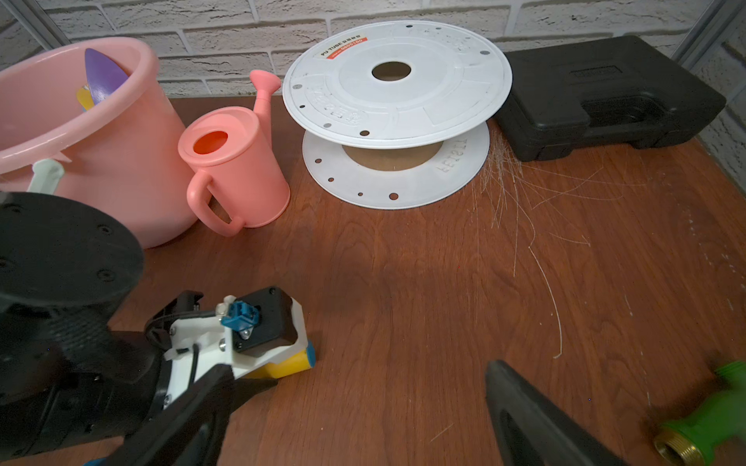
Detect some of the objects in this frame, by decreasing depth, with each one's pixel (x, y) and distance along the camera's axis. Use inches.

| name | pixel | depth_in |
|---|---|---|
| white plastic spool | [404, 84] | 13.6 |
| black plastic case | [561, 99] | 13.6 |
| yellow plastic object | [83, 96] | 12.8 |
| purple plastic toy | [104, 76] | 12.1 |
| pink watering can | [231, 156] | 11.2 |
| pink plastic bucket | [119, 157] | 10.8 |
| yellow plastic object | [305, 360] | 9.5 |

